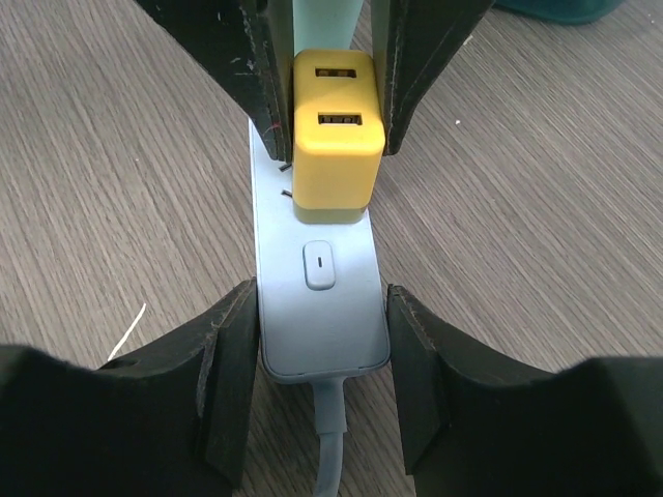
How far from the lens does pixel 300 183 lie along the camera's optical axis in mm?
126

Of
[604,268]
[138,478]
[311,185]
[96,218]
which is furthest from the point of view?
[604,268]

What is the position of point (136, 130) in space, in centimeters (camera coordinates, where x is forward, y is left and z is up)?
(18.9, 9.3, 5.5)

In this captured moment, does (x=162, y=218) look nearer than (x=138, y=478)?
No

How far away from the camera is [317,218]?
14.3cm

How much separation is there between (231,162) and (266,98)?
88mm

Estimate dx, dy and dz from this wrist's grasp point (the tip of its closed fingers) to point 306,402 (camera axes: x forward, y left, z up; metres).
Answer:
(0.001, 0.007, -0.039)

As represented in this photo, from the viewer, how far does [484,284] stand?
0.179m

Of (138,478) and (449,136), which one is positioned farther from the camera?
(449,136)

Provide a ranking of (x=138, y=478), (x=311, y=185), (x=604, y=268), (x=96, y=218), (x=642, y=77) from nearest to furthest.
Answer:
(x=138, y=478) < (x=311, y=185) < (x=96, y=218) < (x=604, y=268) < (x=642, y=77)

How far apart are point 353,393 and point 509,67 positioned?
20.7cm

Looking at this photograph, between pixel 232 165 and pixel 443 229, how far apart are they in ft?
0.336

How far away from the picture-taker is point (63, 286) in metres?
0.157

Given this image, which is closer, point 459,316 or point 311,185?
point 311,185

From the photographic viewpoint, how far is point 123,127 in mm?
189

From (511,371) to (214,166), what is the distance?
15.6 cm

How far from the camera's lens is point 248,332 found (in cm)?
11.5

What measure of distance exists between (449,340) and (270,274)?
0.221 ft

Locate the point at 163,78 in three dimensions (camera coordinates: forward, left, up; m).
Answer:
(0.204, 0.086, 0.086)

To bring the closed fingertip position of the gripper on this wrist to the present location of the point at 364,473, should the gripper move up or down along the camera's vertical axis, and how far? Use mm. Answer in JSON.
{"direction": "down", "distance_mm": 62}

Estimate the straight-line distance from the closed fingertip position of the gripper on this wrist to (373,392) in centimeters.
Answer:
4.2

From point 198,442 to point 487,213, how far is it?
0.164m

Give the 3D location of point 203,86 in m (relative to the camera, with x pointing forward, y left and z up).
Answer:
(0.205, 0.066, 0.082)

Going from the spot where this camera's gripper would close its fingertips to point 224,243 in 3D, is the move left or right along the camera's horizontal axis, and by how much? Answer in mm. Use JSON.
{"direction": "left", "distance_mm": 43}

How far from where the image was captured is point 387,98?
10.9cm

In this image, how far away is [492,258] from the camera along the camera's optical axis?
0.185 metres

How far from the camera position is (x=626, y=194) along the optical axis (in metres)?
0.210
